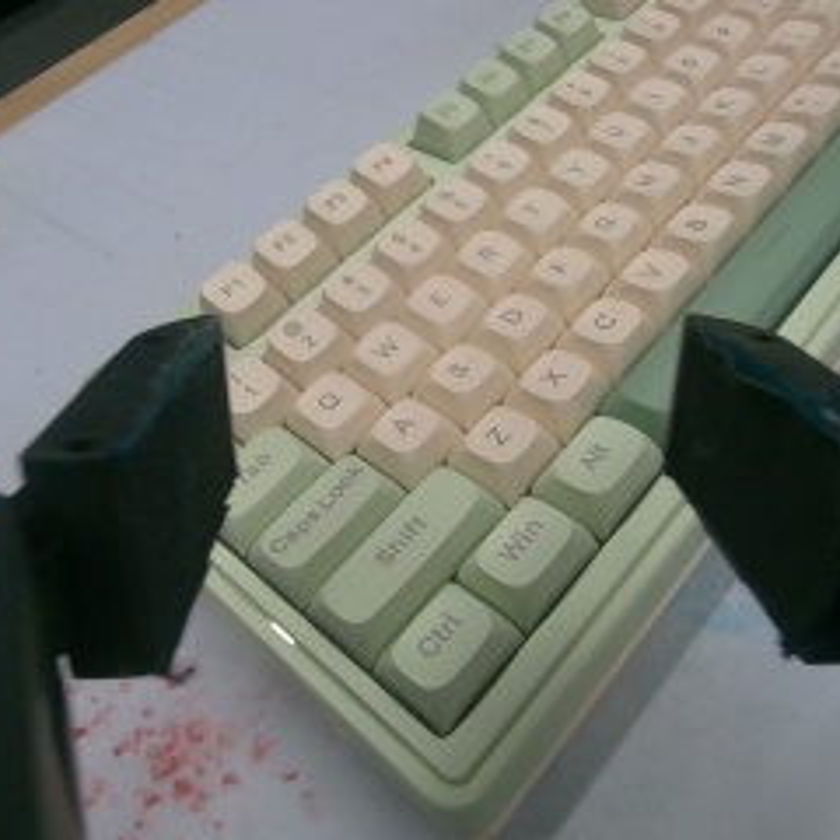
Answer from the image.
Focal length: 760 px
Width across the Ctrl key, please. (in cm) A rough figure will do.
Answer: Something like 2 cm.
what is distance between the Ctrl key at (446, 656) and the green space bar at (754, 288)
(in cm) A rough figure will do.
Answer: My estimate is 11 cm.
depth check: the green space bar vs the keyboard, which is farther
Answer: The keyboard is the farther one.
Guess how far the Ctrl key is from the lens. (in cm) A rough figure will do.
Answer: It's about 13 cm away.
